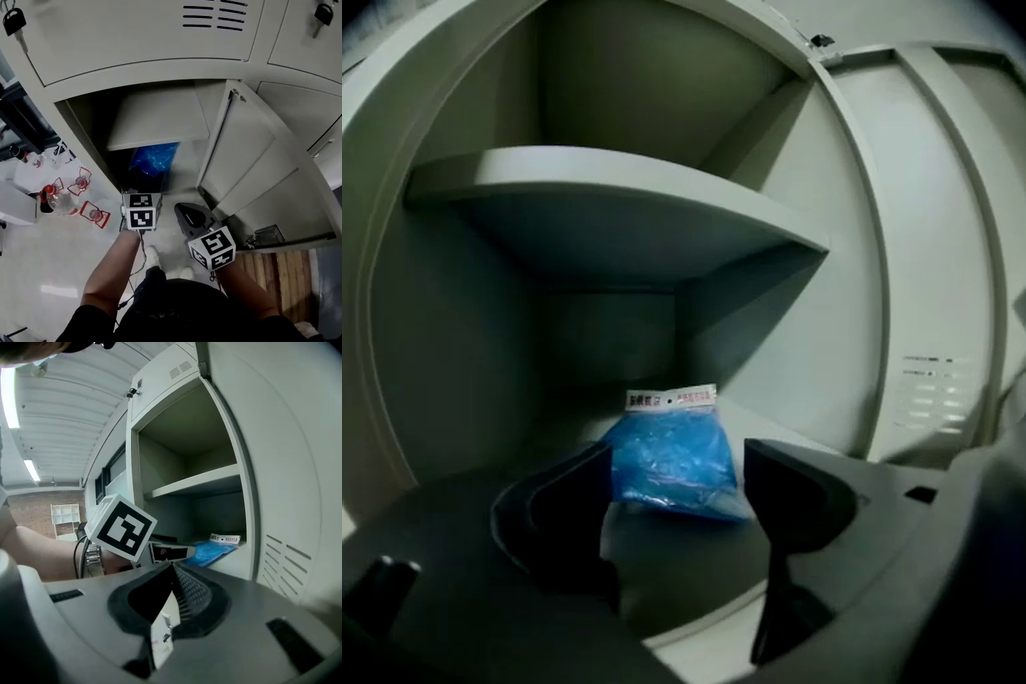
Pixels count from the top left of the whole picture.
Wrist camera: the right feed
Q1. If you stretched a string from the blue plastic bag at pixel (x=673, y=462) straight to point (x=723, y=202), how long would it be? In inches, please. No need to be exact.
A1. About 7 inches.

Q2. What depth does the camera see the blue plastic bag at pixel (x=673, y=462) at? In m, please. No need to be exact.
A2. About 0.15 meters.

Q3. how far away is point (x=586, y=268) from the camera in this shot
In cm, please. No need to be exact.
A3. About 25 centimeters.

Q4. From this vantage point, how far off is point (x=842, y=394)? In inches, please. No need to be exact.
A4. About 6 inches.

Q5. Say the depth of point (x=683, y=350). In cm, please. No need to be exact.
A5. About 45 centimeters.

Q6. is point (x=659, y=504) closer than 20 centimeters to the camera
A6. Yes.

